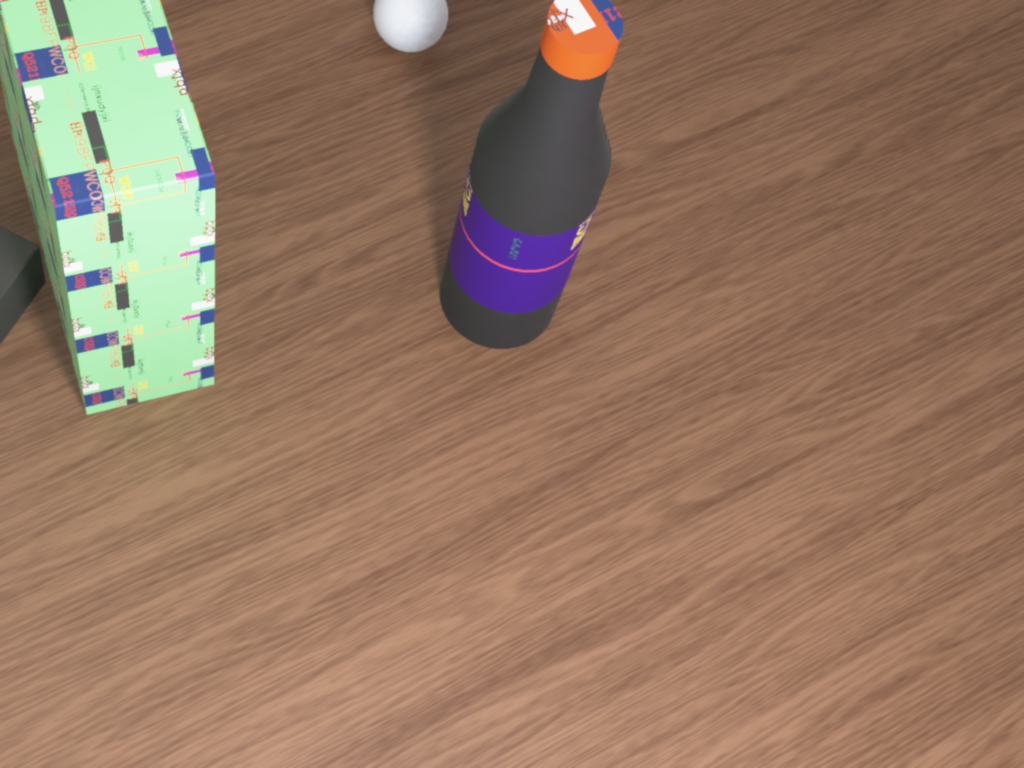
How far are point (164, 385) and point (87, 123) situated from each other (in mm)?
185

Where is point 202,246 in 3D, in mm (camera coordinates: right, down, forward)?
(-127, -56, 714)

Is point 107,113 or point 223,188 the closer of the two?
point 107,113

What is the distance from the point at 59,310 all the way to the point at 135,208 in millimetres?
184

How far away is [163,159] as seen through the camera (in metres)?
0.67

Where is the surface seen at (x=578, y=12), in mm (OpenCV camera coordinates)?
(26, -145, 680)

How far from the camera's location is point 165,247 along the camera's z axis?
705 mm

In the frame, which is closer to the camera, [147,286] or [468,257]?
[147,286]

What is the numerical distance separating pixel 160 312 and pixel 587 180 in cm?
19.3

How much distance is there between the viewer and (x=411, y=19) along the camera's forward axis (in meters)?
0.91

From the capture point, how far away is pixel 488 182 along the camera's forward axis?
0.75 m

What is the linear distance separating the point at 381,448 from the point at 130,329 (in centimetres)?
14.2

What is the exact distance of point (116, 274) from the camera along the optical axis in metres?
0.71

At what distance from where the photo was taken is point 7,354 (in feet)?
2.73

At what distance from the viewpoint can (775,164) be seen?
94.7cm

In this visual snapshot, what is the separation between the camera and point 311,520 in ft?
2.69

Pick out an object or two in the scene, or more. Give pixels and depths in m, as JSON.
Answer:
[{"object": "box", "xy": [115, 191], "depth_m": 0.657}]

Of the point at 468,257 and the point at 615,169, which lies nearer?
the point at 468,257
